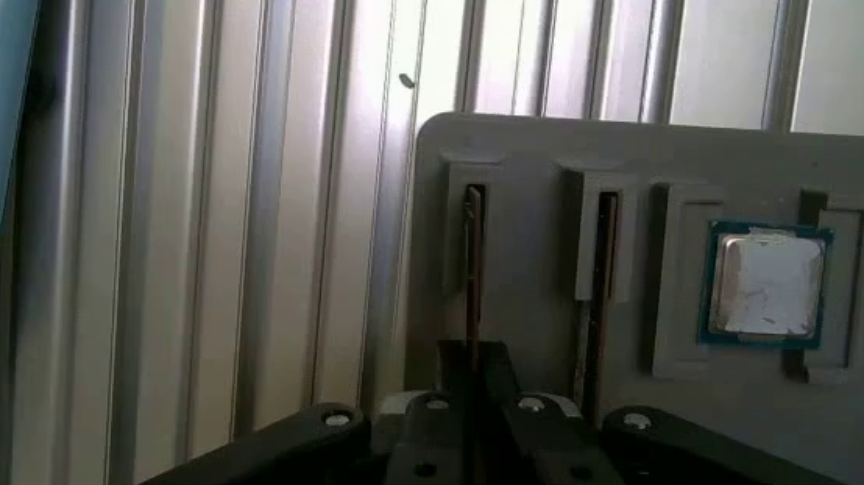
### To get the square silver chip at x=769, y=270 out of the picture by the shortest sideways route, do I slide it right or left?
right

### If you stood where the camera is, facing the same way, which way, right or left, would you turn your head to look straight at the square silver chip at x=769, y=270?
right

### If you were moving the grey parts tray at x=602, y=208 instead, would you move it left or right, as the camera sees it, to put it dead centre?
left

